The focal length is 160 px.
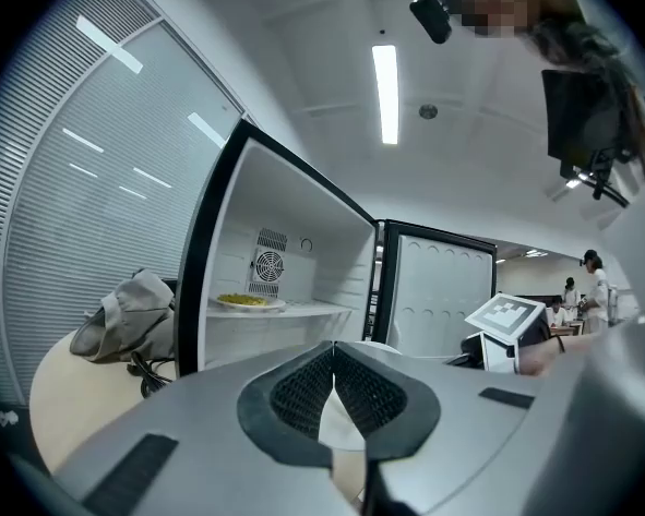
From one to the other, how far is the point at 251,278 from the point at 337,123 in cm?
289.3

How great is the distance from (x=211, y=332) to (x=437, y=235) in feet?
2.084

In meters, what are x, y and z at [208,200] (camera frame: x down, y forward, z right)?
(-0.064, 0.159, -0.127)

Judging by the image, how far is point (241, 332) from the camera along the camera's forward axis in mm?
379

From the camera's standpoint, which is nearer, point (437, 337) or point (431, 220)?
point (437, 337)

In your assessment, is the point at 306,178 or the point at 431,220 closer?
the point at 306,178

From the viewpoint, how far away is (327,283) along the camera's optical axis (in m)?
0.513

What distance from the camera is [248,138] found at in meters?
0.184

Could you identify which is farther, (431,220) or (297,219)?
(431,220)

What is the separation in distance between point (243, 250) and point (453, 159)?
3667mm

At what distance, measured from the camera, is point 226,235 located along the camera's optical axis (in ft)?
1.168

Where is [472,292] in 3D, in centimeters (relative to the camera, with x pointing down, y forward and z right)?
(10.5, 38.1, 44.6)

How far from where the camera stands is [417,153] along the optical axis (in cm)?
244.2

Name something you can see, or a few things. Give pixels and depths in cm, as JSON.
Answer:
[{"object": "open fridge", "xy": [298, 227], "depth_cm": 49.3}]

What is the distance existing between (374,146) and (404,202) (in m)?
1.156

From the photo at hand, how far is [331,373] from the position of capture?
0.096m

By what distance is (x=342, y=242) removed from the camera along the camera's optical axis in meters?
0.502

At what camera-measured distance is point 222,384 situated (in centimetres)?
5.6
